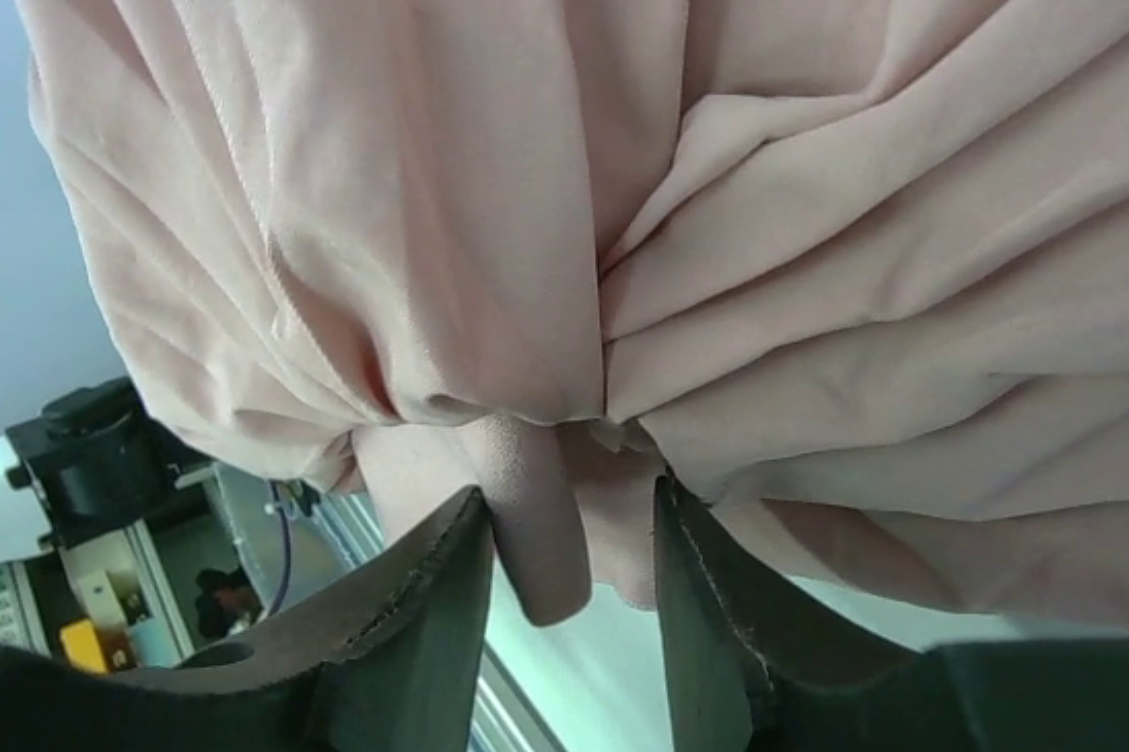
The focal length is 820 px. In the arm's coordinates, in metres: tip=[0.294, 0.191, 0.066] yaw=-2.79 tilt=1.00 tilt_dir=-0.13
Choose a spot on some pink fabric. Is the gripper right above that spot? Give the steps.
Pink fabric: pixel (841, 202)
Where the gripper would land: (573, 498)
Gap right in the image ≈ 0.038 m
Gap up in the image ≈ 0.060 m
Image right, in the arm's axes = (cos(yaw), sin(yaw)) = (cos(-2.79), sin(-2.79)) = (-0.939, -0.344)
Image up, in the arm's axes = (-sin(yaw), cos(yaw)) = (0.344, -0.939)
Move = gap right * image right + gap up * image up = 0.038 * (-0.939, -0.344) + 0.060 * (0.344, -0.939) = (-0.015, -0.069) m
Goal = tip + move = (0.294, 0.191) + (-0.015, -0.069) = (0.279, 0.122) m
Distance to move = sqrt((-0.015)^2 + (-0.069)^2) = 0.071 m
Lined up (within 0.02 m)? 0.071 >= 0.02, so no
